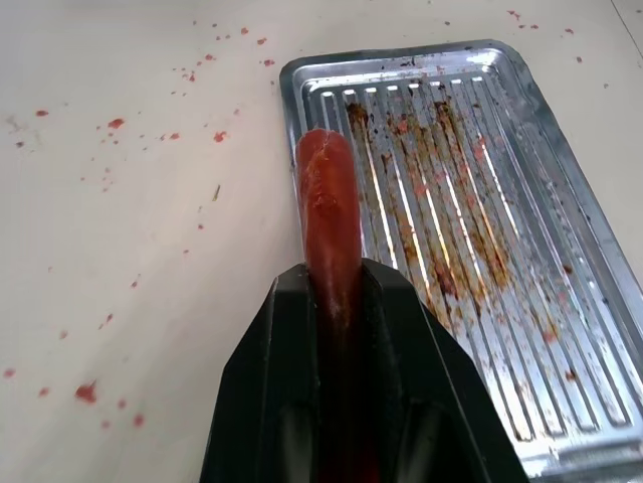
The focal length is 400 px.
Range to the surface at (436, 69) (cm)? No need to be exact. 23 centimeters.
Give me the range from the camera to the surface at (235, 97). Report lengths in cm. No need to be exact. 23 centimeters.
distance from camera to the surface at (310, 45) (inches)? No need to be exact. 10 inches.
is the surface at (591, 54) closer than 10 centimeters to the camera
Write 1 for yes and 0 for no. 0
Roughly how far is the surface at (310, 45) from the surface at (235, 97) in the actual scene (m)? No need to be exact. 0.06 meters.
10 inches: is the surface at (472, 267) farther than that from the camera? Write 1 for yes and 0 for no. 0
